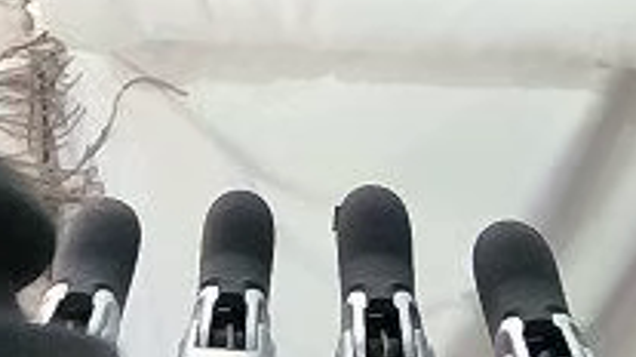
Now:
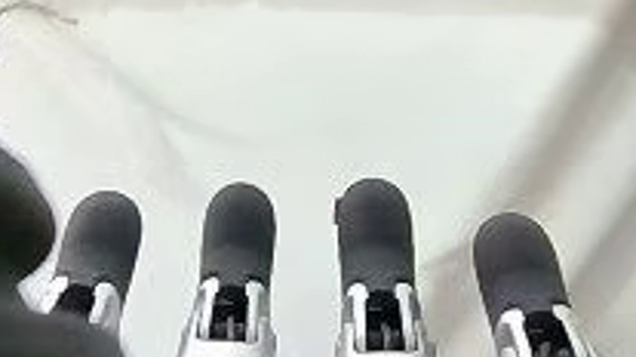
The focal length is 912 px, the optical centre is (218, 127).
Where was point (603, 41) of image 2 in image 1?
[607, 108]
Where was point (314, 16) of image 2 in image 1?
[377, 85]
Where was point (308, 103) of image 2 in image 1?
[372, 159]
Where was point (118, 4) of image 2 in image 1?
[219, 73]
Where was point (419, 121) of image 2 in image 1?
[461, 175]
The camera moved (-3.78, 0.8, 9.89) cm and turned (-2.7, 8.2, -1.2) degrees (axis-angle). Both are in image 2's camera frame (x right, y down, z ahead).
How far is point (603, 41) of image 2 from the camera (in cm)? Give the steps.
Same point in image 1: (607, 108)
Lens distortion: small
With the camera's turn undone = (607, 108) rotated by (2.7, -8.2, 1.2) degrees = (462, 73)
Parallax in x = 462 - 603 = -141 px
Pixels from centre = 462 - 218 = 244 px
Depth = (focal length * move right - pixels from centre * move ahead) / parallax = (912 * (-3.78) - 244 * 9.89) / (-141) = (-3447.36 - 2413.16) / (-141) = -5860.52 / (-141) = 41.6 cm
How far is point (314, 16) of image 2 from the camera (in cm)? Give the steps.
Same point in image 1: (377, 85)
Lens distortion: small
With the camera's turn undone = (377, 85) rotated by (2.7, -8.2, 1.2) degrees = (246, 45)
Parallax in x = 246 - 314 = -68 px
Pixels from centre = 246 - 218 = 28 px
Depth = (focal length * move right - pixels from centre * move ahead) / parallax = (912 * (-3.78) - 28 * 9.89) / (-68) = (-3447.36 - 276.92) / (-68) = -3724.28 / (-68) = 54.8 cm
